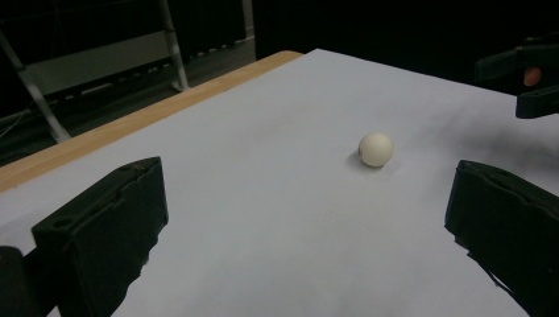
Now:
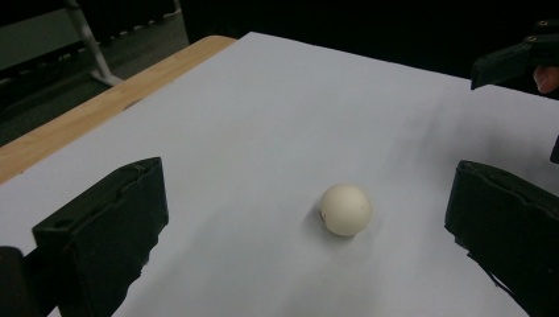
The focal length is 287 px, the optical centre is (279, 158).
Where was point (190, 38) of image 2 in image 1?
[258, 57]
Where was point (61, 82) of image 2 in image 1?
[147, 89]
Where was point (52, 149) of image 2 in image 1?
[176, 111]
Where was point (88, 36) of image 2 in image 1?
[176, 53]
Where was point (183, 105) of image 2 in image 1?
[266, 91]
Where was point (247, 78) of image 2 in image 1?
[312, 78]
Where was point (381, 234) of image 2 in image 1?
[400, 172]
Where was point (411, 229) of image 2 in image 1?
[422, 172]
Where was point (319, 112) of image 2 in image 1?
[365, 103]
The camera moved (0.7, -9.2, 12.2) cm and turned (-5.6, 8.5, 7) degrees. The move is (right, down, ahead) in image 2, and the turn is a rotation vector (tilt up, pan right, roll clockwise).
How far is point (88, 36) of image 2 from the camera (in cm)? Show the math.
In image 1: (176, 53)
Lens distortion: small
Corrected for the turn = (176, 53) rotated by (5.6, -8.5, -7) degrees = (104, 29)
Disparity in x = 104 − 88 = 16 px
Pixels from centre = 104 − 279 = -175 px
Depth = (focal length × move right − pixels from centre × move ahead) ÷ disparity = (287 × 0.7 − (-175) × 12.2) ÷ 16 = (200.9 − (-2135)) ÷ 16 = 2335.9 ÷ 16 = 146.0 cm
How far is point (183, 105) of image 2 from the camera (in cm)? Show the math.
In image 1: (266, 91)
Lens distortion: small
Corrected for the turn = (266, 91) rotated by (5.6, -8.5, -7) degrees = (211, 64)
Disparity in y = 64 − 105 = -41 px
Pixels from centre = 64 − 158 = -94 px
Depth = (focal length × move down − pixels from centre × move ahead) ÷ disparity = (287 × (-9.2) − (-94) × 12.2) ÷ (-41) = (-2640.4 − (-1146.8)) ÷ (-41) = -1493.6 ÷ (-41) = 36.4 cm
